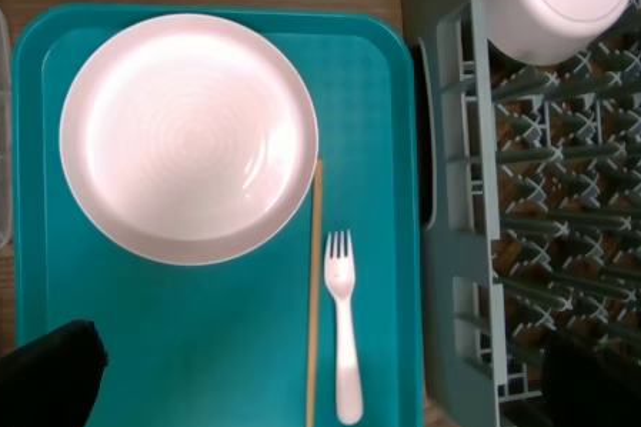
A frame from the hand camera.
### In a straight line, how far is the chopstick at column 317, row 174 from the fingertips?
0.282m.

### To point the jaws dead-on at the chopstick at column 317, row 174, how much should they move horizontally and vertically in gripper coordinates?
Left: 0.005m, then down: 0.088m.

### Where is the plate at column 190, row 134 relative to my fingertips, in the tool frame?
Left: 0.103m, then down: 0.054m, then forward: 0.268m.

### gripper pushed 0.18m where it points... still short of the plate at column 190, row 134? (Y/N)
Y.

